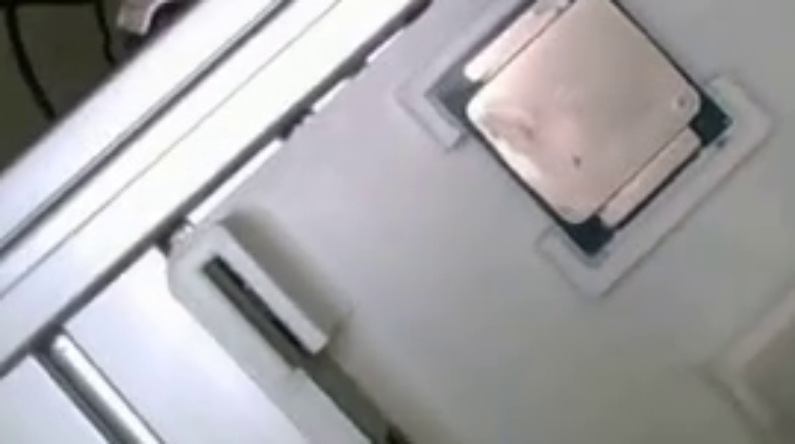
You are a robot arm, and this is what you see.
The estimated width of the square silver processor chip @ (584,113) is 5 centimeters.
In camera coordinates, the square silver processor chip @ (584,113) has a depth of 26 centimeters.
